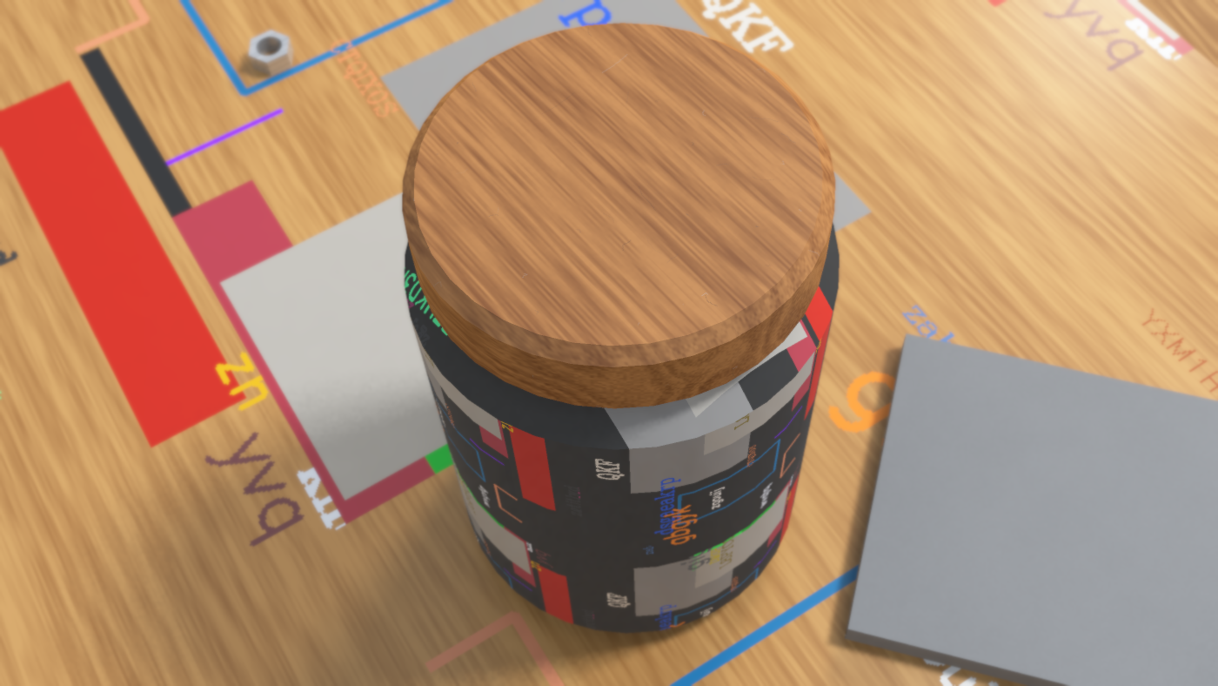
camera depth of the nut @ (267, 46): 335 millimetres
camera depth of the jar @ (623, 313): 172 millimetres
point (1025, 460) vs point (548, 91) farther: point (1025, 460)
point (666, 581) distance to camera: 228 millimetres
